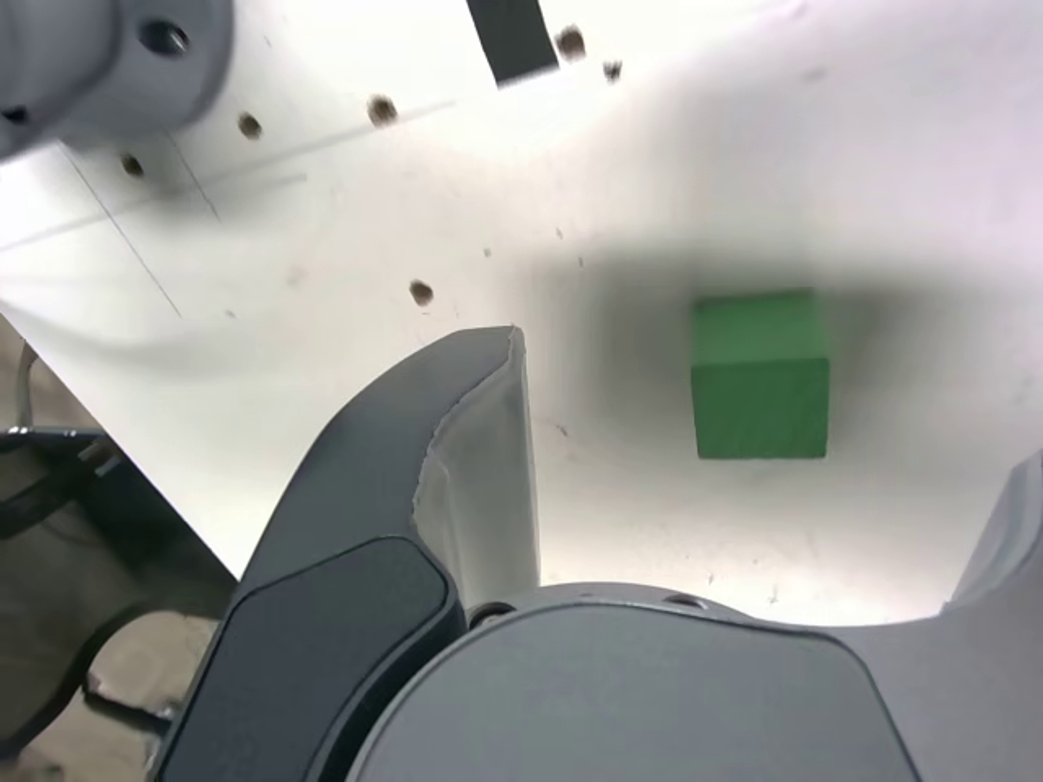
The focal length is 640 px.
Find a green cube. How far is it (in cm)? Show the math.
Position in the image: (760, 373)
Edges: (691, 374), (828, 374)
Span in pixels = 828 - 691 = 137 px
True span ≈ 3.7 cm
Distance from the camera = focal length · true span / span in pixels = 640 · 3.7 / 137 = 17.3 cm
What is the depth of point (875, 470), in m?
0.25
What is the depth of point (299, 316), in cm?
26.8
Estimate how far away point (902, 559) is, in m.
0.28
